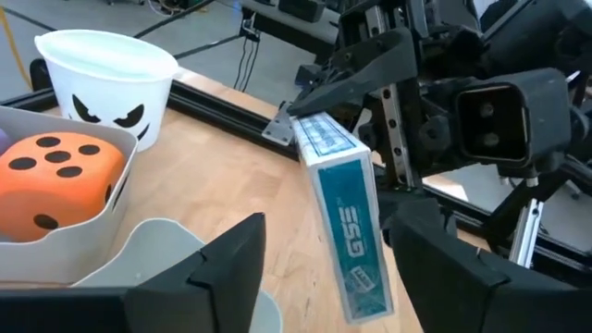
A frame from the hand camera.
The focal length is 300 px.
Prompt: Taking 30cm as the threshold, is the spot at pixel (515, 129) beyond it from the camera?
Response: nope

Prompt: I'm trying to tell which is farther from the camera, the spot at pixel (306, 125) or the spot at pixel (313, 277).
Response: the spot at pixel (313, 277)

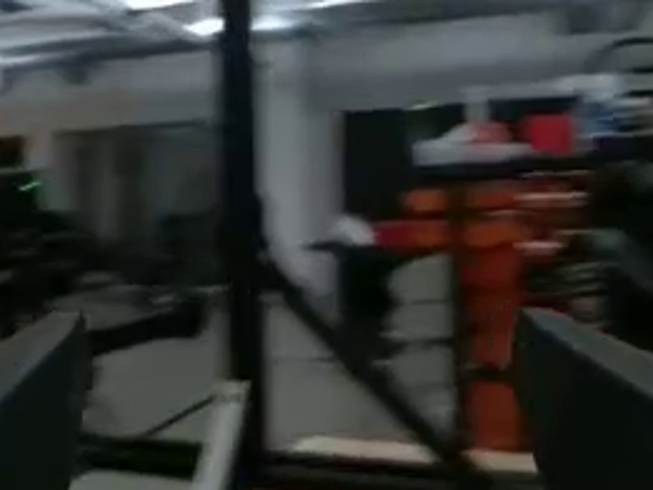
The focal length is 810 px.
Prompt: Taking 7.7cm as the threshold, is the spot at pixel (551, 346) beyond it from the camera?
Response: yep

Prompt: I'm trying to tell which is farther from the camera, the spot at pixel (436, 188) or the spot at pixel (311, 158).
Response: the spot at pixel (311, 158)

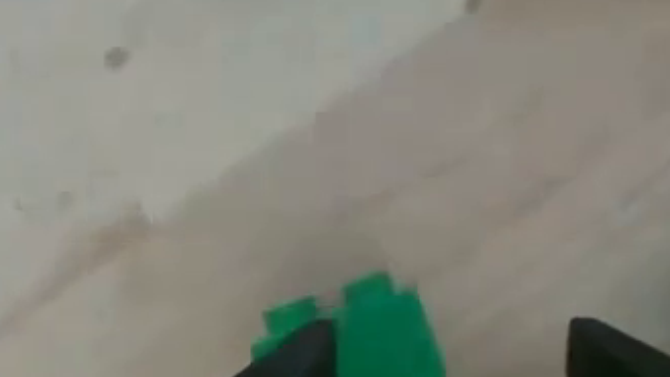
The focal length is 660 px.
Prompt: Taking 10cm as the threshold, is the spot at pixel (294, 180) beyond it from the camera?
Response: yep

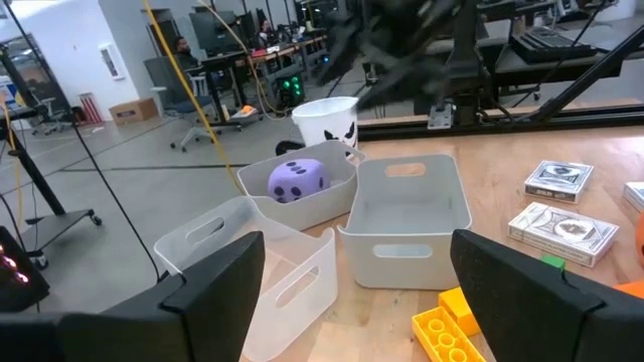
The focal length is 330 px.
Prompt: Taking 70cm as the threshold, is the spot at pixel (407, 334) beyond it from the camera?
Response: nope

